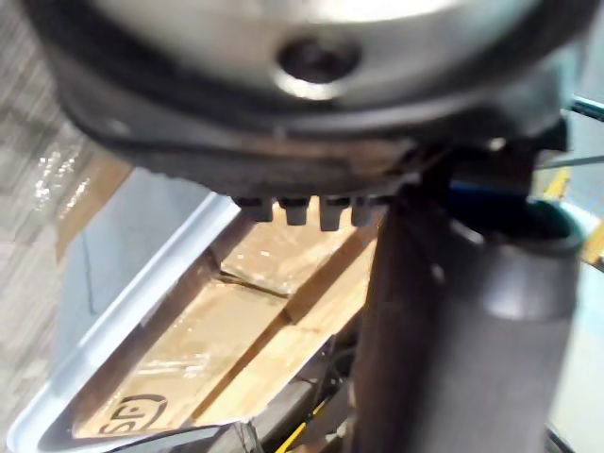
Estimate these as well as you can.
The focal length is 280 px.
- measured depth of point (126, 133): 4.9 cm
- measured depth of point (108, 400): 31.3 cm
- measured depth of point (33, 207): 73.3 cm
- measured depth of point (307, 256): 33.7 cm
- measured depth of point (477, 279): 4.1 cm
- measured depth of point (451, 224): 4.5 cm
